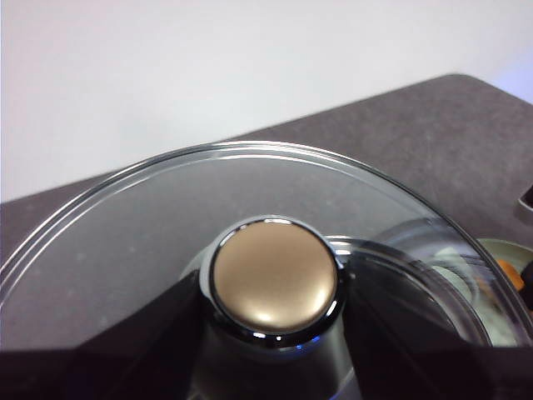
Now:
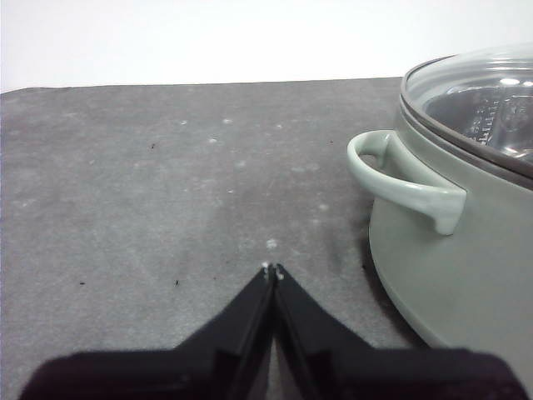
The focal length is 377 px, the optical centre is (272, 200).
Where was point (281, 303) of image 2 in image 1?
on the gripper
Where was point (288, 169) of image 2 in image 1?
hidden
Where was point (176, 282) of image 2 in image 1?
out of view
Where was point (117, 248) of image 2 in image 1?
out of view
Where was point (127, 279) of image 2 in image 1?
out of view
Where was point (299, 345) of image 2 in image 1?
on the gripper
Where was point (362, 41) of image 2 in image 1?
[194, 128]
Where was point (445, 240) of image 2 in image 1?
out of view
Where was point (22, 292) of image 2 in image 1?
out of view
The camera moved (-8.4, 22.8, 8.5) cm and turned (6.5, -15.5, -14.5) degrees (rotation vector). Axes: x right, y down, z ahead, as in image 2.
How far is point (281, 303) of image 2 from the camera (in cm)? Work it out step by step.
Match in image 1: it moves with the camera, so can't triangulate
Depth ≈ 10.1 cm
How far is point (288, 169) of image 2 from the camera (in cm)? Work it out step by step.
Match in image 1: hidden, so can't triangulate
Depth ≈ 43.9 cm
